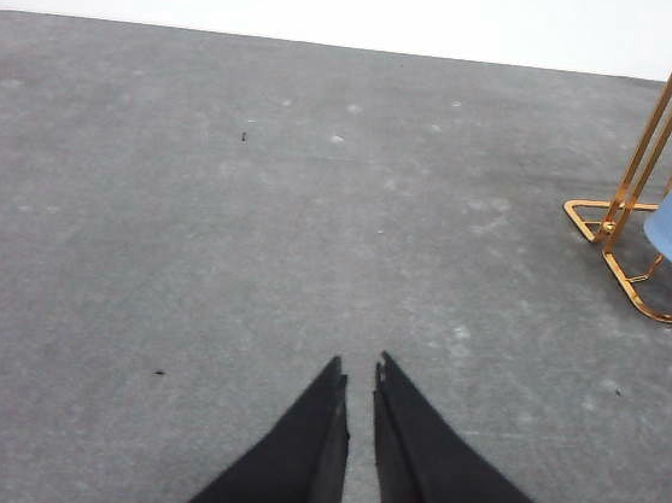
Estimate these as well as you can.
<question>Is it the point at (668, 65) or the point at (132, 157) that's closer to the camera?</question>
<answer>the point at (132, 157)</answer>
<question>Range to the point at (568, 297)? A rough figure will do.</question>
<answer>The depth is 0.33 m.</answer>
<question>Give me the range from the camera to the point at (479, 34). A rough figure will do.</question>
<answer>The depth is 0.68 m.</answer>
